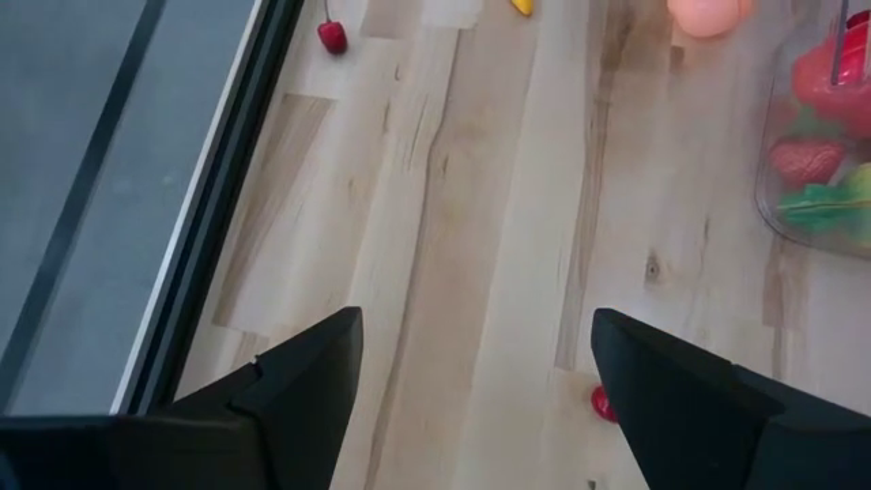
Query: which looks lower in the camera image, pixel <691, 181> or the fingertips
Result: the fingertips
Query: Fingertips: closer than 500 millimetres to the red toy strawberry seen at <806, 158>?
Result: yes
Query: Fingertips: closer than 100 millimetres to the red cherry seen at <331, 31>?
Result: no
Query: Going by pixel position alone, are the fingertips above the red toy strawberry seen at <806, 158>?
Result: no
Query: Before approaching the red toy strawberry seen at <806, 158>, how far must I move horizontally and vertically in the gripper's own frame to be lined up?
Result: right: 189 millimetres and up: 21 millimetres
